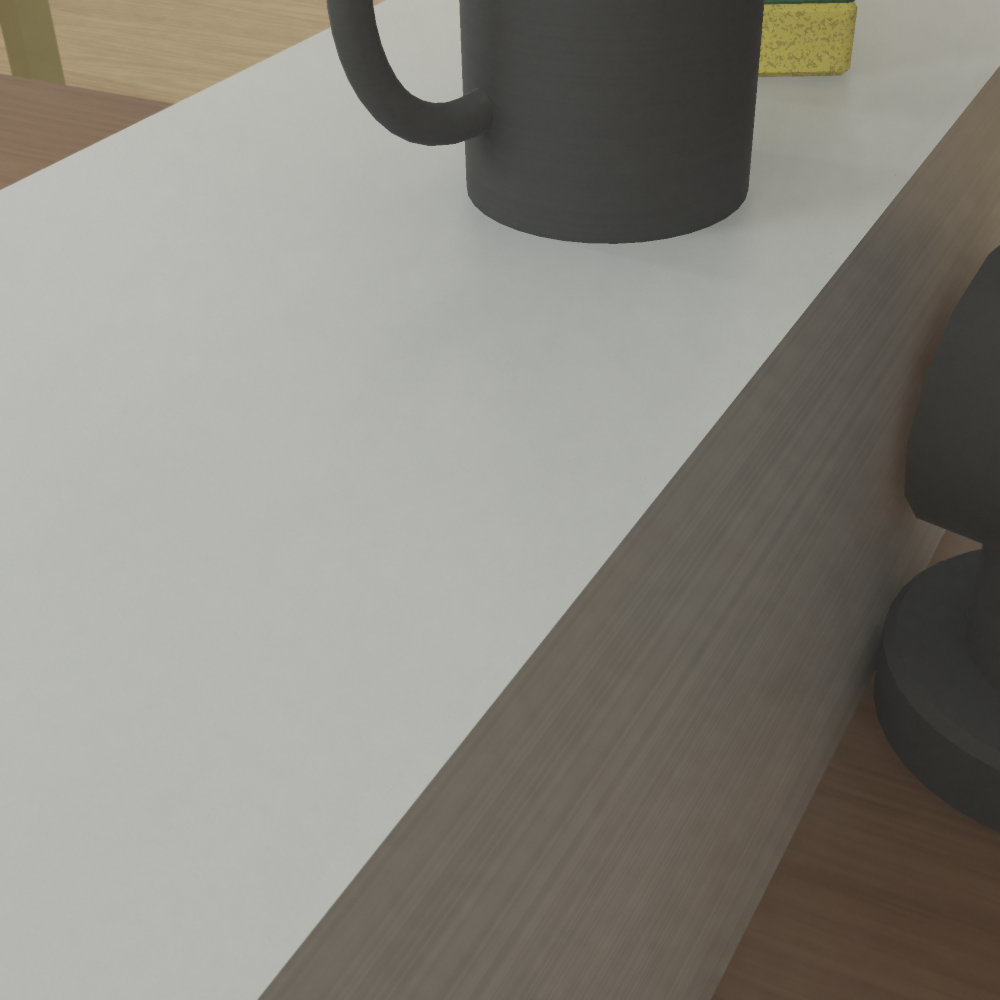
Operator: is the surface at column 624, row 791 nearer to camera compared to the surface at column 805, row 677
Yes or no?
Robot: Yes
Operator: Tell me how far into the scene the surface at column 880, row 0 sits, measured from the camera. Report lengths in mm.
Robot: About 487 mm
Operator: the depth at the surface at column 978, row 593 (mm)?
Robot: About 492 mm
